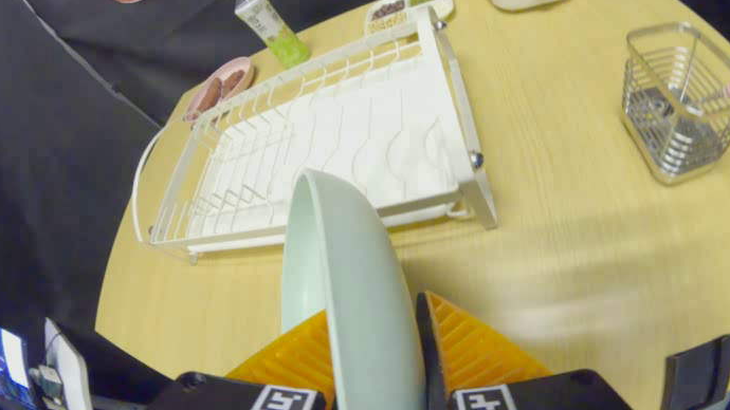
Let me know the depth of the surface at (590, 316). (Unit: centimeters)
roughly 18.9 centimeters
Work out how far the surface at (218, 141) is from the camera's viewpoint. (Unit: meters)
roughly 0.529 meters
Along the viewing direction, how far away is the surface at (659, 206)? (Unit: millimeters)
roughly 197 millimeters
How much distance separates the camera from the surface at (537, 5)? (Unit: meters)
roughly 0.351 meters
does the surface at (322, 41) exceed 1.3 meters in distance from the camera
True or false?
false
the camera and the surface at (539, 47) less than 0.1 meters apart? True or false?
false
